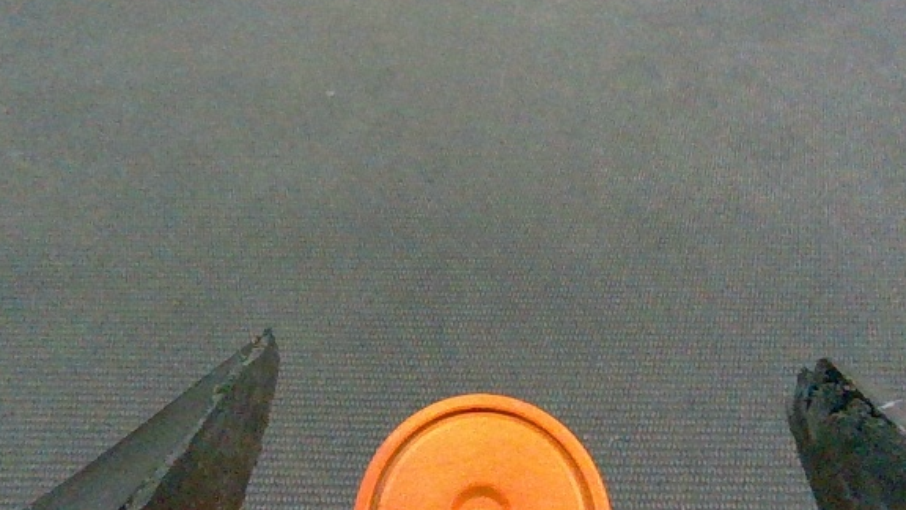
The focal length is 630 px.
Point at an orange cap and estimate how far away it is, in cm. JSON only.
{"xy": [483, 490], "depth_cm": 11.0}
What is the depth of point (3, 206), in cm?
26.9
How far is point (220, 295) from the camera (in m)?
0.236
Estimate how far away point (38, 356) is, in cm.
22.1
